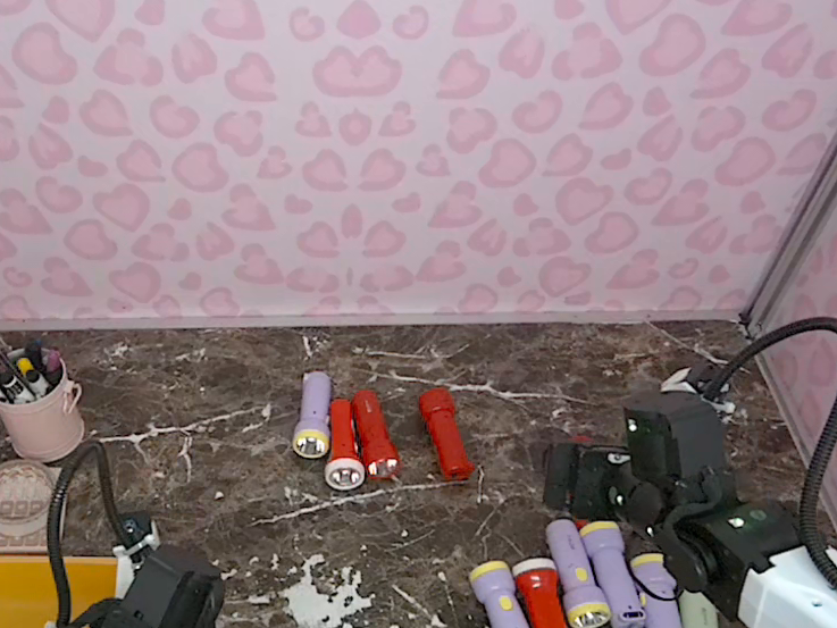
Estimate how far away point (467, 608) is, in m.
0.947
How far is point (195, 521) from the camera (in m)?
1.026
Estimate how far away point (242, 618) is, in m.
0.945
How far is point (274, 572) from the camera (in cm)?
97.9
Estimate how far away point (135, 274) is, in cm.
120.5
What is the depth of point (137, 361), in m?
1.195
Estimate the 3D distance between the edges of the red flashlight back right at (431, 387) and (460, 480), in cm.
13.2
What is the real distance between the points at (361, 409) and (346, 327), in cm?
18.3
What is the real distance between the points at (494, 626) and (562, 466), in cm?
23.6
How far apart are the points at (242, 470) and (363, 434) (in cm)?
16.0
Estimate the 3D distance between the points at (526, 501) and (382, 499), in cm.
17.6
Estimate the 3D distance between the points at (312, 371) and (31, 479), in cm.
38.8
